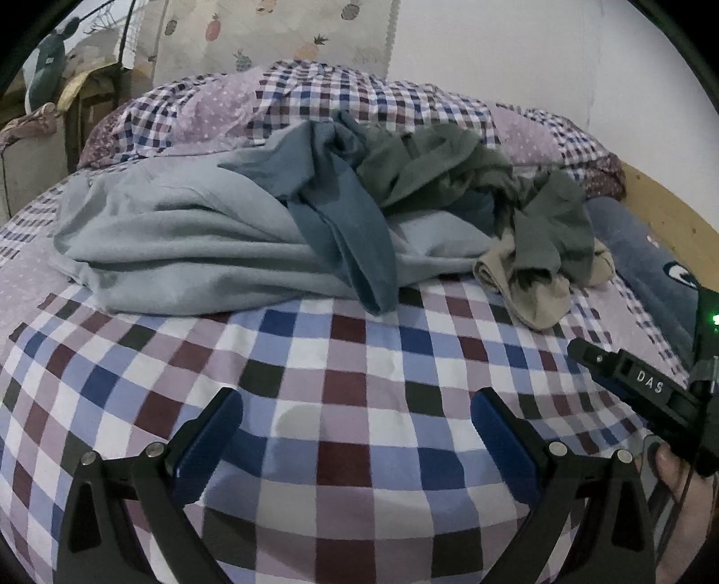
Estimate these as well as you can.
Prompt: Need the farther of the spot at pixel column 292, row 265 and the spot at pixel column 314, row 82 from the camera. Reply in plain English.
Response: Between the spot at pixel column 292, row 265 and the spot at pixel column 314, row 82, the one lying at greater depth is the spot at pixel column 314, row 82.

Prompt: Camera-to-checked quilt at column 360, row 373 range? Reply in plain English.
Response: The estimated depth of the checked quilt at column 360, row 373 from the camera is 16.6cm.

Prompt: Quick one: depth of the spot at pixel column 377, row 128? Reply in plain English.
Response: By my estimate, the spot at pixel column 377, row 128 is 30.1cm from the camera.

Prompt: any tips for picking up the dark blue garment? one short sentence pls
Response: Pinch a loose fold and lift slowly so it doesn't drag the other clothes along.

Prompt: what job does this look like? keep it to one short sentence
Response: It looks like sorting or folding a pile of clothes on a bed.

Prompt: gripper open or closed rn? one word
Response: Open

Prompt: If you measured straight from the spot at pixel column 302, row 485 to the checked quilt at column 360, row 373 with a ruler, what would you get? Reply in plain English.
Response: As the crow flies, the spot at pixel column 302, row 485 to the checked quilt at column 360, row 373 is 7.8cm.

